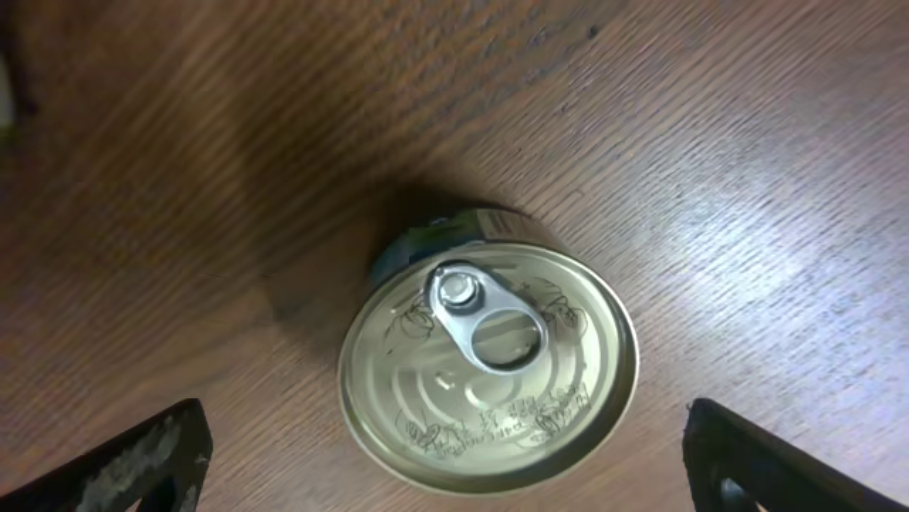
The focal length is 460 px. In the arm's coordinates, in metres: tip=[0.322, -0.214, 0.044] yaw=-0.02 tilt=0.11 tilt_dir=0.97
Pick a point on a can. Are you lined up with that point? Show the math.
Can: at (487, 364)
Where the gripper would land: (444, 361)
Offset right in the image ≈ 0.010 m
Offset up in the image ≈ -0.001 m
Image right, in the arm's axes = (cos(yaw), sin(yaw)) = (cos(-0.02), sin(-0.02)) = (1.000, -0.020)
Image up, in the arm's axes = (-sin(yaw), cos(yaw)) = (0.020, 1.000)
Move = offset right * image right + offset up * image up = 0.010 * (1.000, -0.020) + (-0.001) * (0.020, 1.000) = (0.010, -0.001) m
Goal = tip + move = (0.322, -0.214) + (0.010, -0.001) = (0.332, -0.215) m
Distance to move = sqrt(0.010^2 + (-0.001)^2) = 0.010 m
Lined up (within 0.02 m)? 0.010 < 0.02, so yes
